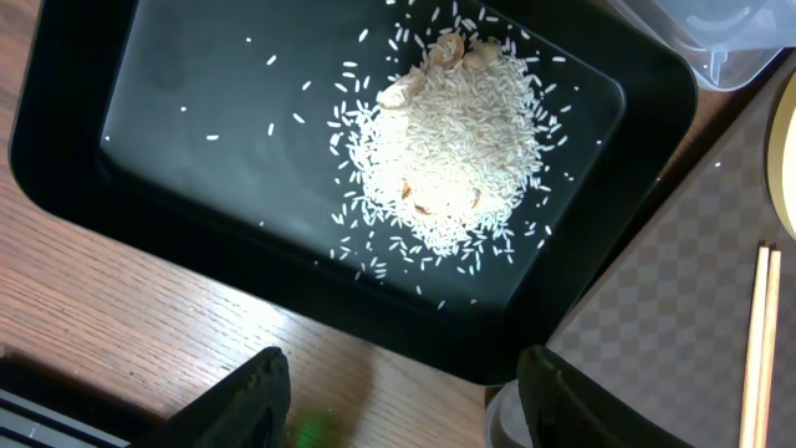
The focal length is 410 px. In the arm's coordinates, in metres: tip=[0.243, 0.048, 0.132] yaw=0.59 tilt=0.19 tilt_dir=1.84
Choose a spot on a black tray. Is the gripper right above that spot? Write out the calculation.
Black tray: pixel (172, 192)
Spot straight below the gripper: (384, 217)
Offset right in the image ≈ -0.118 m
Offset up in the image ≈ 0.015 m
Image right, in the arm's axes = (cos(yaw), sin(yaw)) = (cos(0.59), sin(0.59)) = (0.831, 0.556)
Image up, in the arm's axes = (-sin(yaw), cos(yaw)) = (-0.556, 0.831)
Move = offset right × image right + offset up × image up = -0.118 × (0.831, 0.556) + 0.015 × (-0.556, 0.831) = (-0.106, -0.053) m
Target = tip + move = (0.243, 0.048) + (-0.106, -0.053) = (0.137, -0.005) m
Length of the move = √((-0.106)² + (-0.053)²) = 0.119 m
Lined up (within 0.02 m)? 0.119 ≥ 0.02, so no
